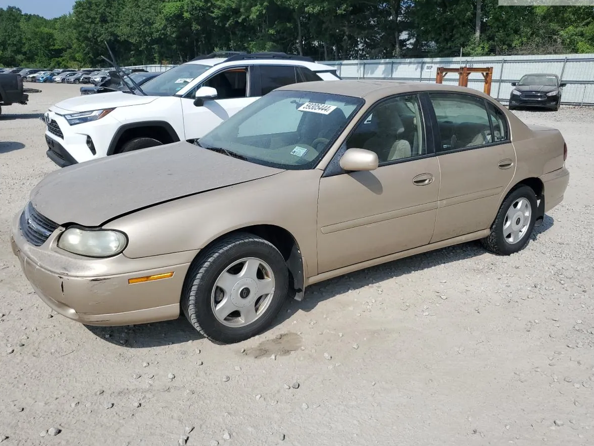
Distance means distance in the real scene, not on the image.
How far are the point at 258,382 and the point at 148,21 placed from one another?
236 ft

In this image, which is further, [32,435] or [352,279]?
[352,279]

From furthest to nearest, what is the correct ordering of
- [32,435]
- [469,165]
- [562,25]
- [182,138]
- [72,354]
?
[562,25] > [182,138] > [469,165] > [72,354] > [32,435]

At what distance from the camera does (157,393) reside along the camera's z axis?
2912 mm

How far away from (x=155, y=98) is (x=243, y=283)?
187 inches

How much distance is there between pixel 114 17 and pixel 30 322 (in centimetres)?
8687

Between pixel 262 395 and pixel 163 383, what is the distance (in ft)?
1.99

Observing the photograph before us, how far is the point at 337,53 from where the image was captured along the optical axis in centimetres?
4620

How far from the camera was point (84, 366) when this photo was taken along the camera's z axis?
3.15 meters

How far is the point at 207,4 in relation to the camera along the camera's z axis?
54.9m

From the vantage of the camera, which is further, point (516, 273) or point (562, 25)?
point (562, 25)

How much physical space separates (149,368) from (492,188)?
3.26 m

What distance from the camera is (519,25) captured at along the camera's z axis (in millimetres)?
33582

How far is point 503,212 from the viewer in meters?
4.75

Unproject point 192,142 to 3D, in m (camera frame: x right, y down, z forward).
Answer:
(-0.93, -0.72, 4.47)

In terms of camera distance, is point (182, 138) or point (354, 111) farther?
point (182, 138)

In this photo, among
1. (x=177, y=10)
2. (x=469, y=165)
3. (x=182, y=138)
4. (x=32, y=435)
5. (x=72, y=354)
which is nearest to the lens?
(x=32, y=435)

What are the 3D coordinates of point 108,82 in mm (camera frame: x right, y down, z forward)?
(-7557, -5622, 20089)

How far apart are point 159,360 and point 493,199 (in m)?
3.20

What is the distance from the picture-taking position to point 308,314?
3.85 meters

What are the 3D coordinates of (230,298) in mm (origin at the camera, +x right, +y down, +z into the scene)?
(-433, 495, 3290)

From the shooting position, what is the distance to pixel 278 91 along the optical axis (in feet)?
15.4

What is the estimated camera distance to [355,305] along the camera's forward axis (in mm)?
3982
